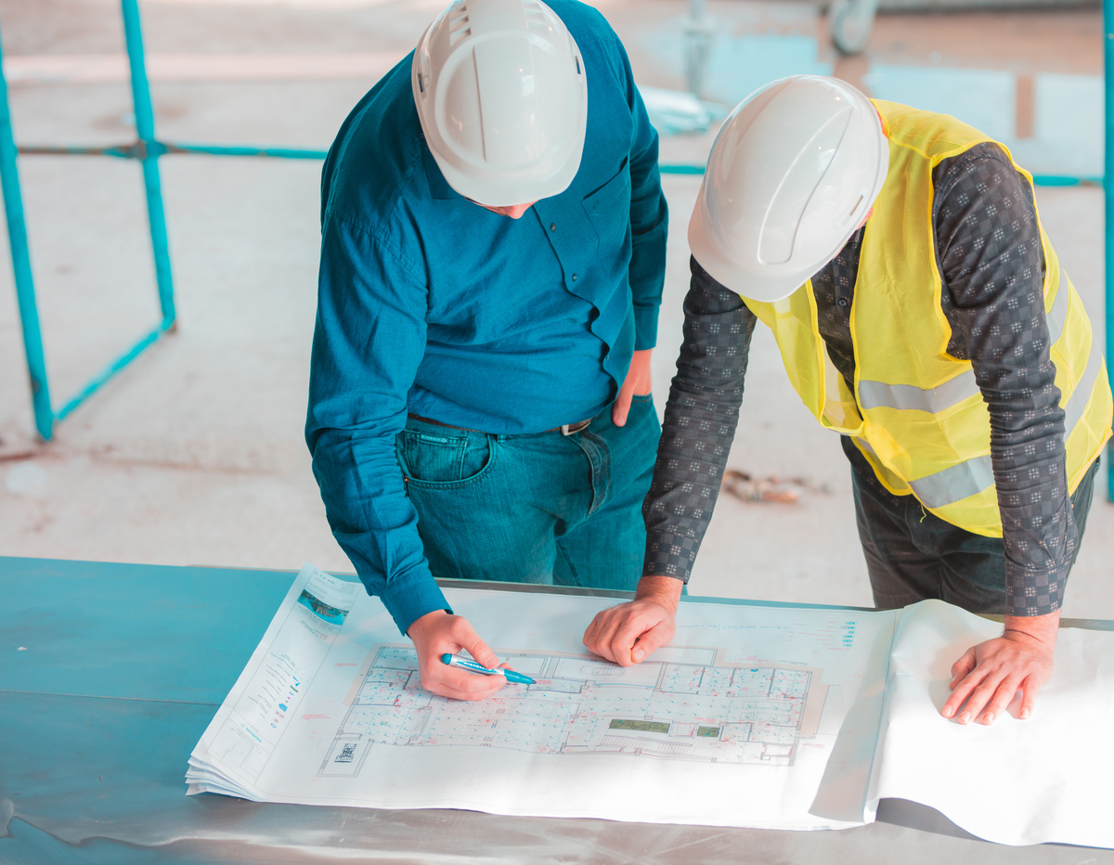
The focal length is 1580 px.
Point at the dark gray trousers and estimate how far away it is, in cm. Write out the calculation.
Pixel: (935, 547)
Endpoints: (859, 537), (1073, 562)
Span in pixels = √((1073 - 859)² + (562 - 537)²) = 215 px
Physical span ≈ 28.7 cm
Depth = focal length × physical span / span in pixels = 1580 × 28.7 / 215 = 210.9 cm
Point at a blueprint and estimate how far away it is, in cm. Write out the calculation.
Pixel: (561, 727)
Endpoints: (221, 710), (878, 716)
Span in pixels = √((878 - 221)² + (716 - 710)²) = 657 px
Physical span ≈ 74.3 cm
Depth = focal length × physical span / span in pixels = 1580 × 74.3 / 657 = 178.7 cm
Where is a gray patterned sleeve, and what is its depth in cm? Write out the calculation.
Pixel: (1008, 364)
Endpoints: (975, 147), (1048, 612)
Span in pixels = √((1048 - 975)² + (612 - 147)²) = 471 px
Physical span ≈ 51.1 cm
Depth = focal length × physical span / span in pixels = 1580 × 51.1 / 471 = 171.4 cm
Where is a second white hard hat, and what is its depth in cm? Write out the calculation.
Pixel: (786, 184)
Endpoints: (724, 284), (848, 85)
Span in pixels = √((848 - 724)² + (284 - 85)²) = 234 px
Physical span ≈ 25.0 cm
Depth = focal length × physical span / span in pixels = 1580 × 25.0 / 234 = 168.8 cm
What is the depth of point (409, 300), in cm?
188.5
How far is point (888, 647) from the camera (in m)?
1.84
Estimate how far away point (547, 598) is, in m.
2.00
